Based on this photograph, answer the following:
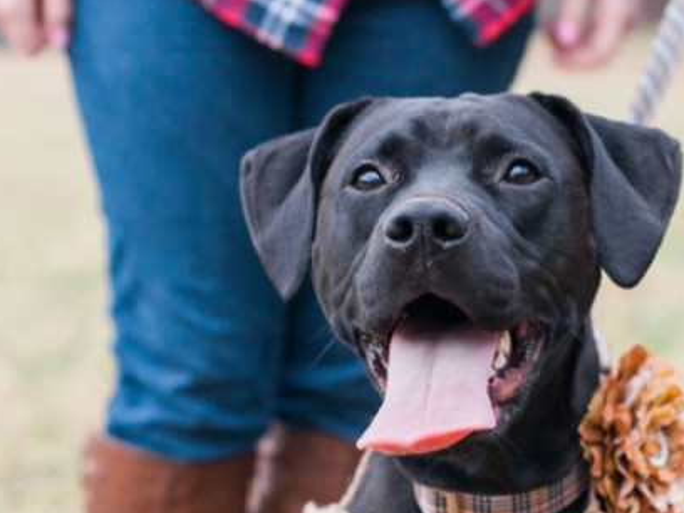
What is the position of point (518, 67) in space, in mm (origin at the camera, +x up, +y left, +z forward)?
(331, -311, 2757)

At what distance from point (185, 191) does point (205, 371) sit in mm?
290

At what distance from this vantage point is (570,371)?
2117mm

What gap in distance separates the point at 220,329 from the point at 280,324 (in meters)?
0.14

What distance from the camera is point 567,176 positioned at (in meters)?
2.11

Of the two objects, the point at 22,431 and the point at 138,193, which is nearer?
the point at 138,193

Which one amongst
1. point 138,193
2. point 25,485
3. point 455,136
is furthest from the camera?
point 25,485

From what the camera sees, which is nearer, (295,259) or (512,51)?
(295,259)

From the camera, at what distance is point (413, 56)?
2.55m

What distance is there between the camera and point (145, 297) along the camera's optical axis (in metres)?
2.55

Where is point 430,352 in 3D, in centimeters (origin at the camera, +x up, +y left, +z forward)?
(-12, -11, 197)

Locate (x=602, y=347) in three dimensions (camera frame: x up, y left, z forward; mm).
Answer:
(-131, -373, 2220)

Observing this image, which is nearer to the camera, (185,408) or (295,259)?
(295,259)

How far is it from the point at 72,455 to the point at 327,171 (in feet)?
10.7

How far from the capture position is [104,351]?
7.09 meters

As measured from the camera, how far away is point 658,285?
7.89m

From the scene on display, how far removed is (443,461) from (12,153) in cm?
1586

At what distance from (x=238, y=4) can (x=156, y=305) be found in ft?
1.62

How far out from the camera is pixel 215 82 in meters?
2.50

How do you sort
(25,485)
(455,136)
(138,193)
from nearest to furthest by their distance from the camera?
(455,136) < (138,193) < (25,485)

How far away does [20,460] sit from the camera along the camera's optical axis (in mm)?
5238

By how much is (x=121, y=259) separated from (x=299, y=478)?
1.69 feet

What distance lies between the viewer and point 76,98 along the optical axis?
2654mm
